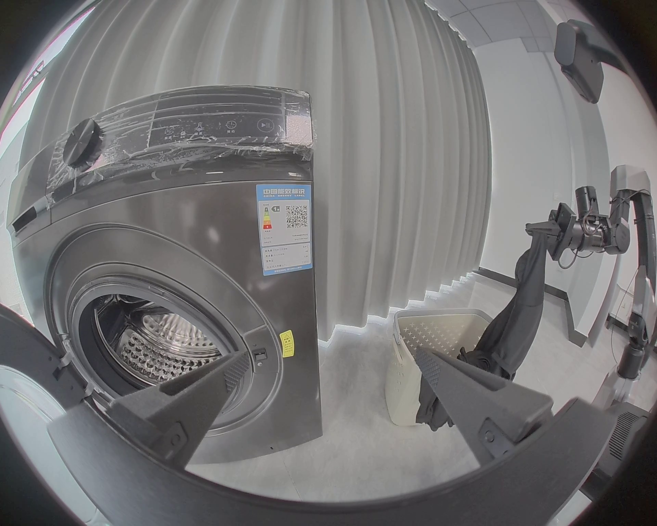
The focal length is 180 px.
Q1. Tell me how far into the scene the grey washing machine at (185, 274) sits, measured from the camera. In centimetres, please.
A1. Roughly 17.9 cm.

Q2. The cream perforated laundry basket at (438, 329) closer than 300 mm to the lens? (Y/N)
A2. N.

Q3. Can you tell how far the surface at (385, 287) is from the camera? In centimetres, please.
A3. Roughly 100.1 cm.

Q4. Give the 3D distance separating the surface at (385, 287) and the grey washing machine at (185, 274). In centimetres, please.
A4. Roughly 97.2 cm.

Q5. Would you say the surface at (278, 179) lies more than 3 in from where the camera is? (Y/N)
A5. Y.

